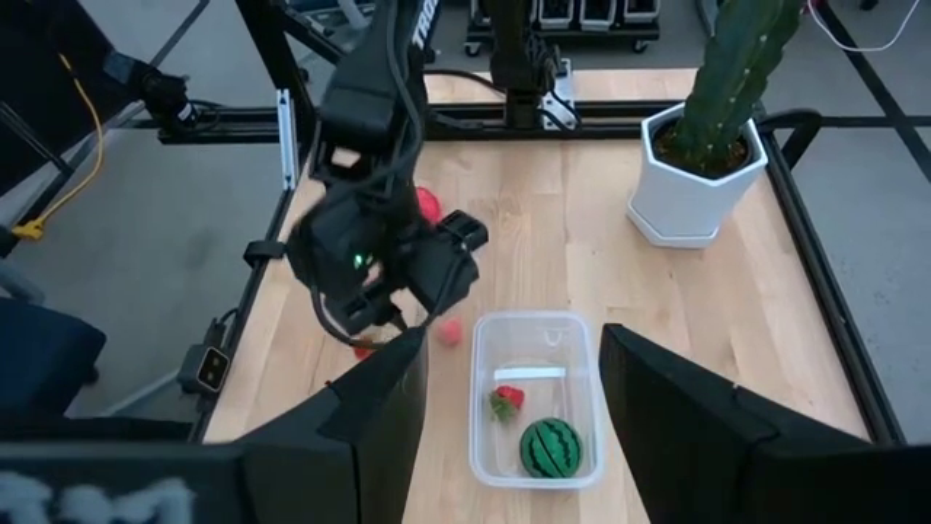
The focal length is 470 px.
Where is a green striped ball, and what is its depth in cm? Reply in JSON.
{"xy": [550, 443], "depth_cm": 45.5}
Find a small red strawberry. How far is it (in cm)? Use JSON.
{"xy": [505, 398], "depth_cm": 50.9}
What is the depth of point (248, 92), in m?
2.326
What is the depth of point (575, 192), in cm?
69.8
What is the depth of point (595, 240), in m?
0.646
